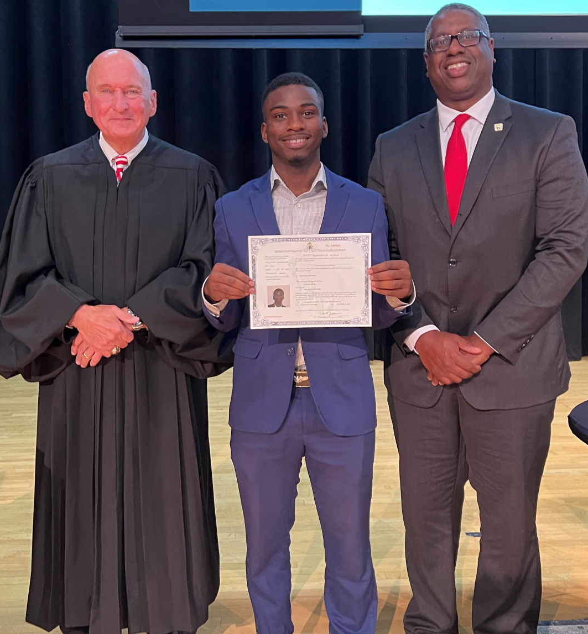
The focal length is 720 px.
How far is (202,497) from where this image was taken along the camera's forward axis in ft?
6.78

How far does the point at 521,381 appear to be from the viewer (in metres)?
1.94

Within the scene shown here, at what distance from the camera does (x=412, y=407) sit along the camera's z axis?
6.75 feet

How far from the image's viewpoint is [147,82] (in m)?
2.03

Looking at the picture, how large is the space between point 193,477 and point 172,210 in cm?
76

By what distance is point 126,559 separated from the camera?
1996mm

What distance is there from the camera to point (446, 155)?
203 cm

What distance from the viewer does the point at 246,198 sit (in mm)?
1885

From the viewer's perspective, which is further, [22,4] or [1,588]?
[22,4]

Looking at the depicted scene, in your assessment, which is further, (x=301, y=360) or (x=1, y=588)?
(x=1, y=588)

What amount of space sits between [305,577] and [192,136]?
457 centimetres

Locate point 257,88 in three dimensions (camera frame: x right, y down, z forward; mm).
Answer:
(-315, -1968, 6225)

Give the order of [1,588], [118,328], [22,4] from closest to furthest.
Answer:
[118,328], [1,588], [22,4]

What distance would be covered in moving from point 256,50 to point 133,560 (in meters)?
5.12

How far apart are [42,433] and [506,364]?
1311mm

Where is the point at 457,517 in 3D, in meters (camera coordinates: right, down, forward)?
(0.49, 0.60, 2.15)

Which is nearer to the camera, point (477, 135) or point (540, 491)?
point (477, 135)

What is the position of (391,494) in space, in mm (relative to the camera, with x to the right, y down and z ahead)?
(468, 852, 3445)

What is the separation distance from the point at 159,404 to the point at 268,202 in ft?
2.11

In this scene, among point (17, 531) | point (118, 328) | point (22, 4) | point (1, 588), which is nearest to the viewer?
point (118, 328)

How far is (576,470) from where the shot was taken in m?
3.76

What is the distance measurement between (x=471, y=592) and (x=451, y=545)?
580 mm

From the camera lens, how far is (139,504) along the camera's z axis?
201 cm
